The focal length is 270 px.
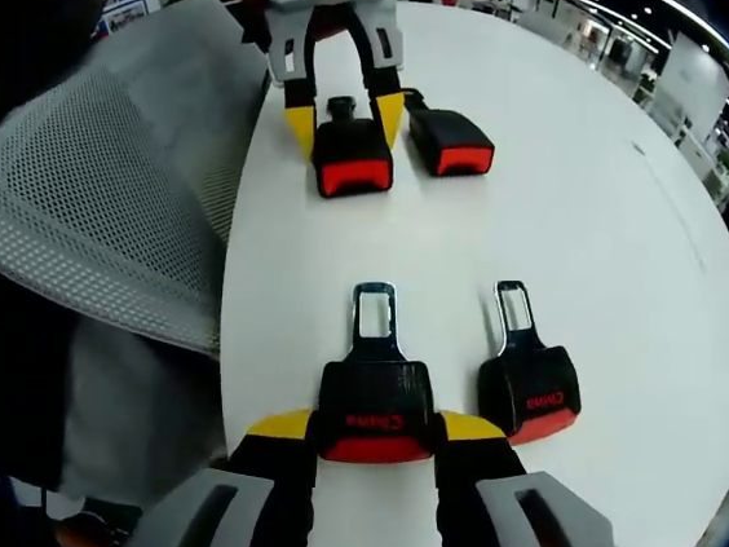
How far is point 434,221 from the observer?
18.7 cm

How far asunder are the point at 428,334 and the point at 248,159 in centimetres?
21.3

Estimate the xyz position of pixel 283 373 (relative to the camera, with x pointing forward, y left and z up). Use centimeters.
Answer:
(14.2, 4.5, -5.5)

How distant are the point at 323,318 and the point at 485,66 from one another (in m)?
0.515

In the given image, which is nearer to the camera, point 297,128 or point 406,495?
point 406,495

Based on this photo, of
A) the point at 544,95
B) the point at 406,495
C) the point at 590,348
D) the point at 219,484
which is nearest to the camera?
the point at 219,484

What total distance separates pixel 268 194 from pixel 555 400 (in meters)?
0.234

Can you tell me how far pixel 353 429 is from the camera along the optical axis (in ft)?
0.331

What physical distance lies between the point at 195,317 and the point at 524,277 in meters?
0.218

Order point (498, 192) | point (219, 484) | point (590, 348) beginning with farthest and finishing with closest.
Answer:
point (498, 192) → point (590, 348) → point (219, 484)

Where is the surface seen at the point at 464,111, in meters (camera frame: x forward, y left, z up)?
(0.262, -0.114, 0.187)

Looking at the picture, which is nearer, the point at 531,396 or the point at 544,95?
the point at 531,396

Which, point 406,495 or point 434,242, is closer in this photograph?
point 406,495

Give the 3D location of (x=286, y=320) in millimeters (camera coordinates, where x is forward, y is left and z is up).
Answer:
(156, 46, -27)

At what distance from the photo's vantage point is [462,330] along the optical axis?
15.2 centimetres

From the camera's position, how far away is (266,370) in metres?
0.142

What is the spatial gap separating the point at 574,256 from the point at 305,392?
8.68 inches

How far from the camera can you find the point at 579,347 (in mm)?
143

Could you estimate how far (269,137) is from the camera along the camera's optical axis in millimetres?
238

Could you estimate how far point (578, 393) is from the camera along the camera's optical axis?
10.3cm

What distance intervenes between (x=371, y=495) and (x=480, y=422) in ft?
0.254

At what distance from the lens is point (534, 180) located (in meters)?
0.212

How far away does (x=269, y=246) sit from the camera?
178 millimetres
